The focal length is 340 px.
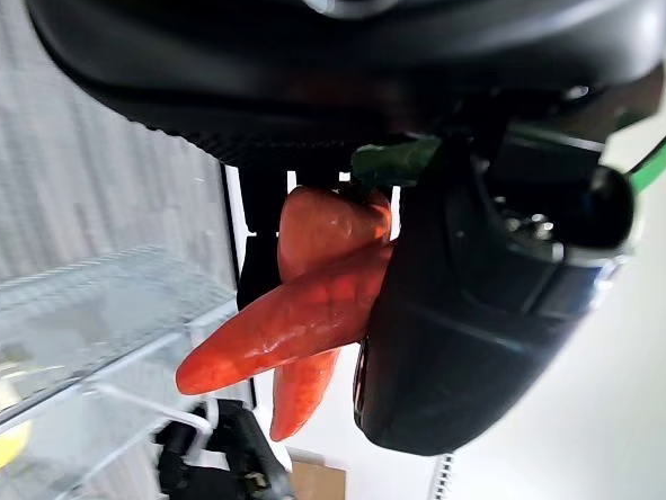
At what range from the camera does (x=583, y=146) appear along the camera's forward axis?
5.2cm

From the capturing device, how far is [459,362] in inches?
2.73

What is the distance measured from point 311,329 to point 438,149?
6.5cm

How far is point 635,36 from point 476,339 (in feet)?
0.166

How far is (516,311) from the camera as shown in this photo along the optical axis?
60mm

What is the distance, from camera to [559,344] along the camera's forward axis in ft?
0.214

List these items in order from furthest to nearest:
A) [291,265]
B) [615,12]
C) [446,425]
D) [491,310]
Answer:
[291,265]
[446,425]
[491,310]
[615,12]

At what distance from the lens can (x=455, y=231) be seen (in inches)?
2.40

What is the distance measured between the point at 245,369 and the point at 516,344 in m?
0.083

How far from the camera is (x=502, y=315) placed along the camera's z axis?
6.1 cm

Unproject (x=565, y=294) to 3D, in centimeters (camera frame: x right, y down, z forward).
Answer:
(4.1, 0.8, 5.9)

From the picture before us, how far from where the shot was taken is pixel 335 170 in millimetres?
106

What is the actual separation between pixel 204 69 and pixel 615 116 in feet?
0.209

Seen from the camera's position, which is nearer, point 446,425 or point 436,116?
point 436,116

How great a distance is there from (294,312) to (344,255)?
0.079 ft

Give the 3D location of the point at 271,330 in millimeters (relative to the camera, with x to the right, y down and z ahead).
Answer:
(-20, 26, 109)

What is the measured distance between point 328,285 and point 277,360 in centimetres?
3.1

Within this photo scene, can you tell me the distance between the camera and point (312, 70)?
0.049m

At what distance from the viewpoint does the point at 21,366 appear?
0.257m

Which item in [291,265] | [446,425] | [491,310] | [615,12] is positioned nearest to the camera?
[615,12]

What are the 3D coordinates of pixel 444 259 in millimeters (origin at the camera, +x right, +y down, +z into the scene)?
(21, 2, 64)

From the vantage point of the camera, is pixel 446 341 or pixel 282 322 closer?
pixel 446 341
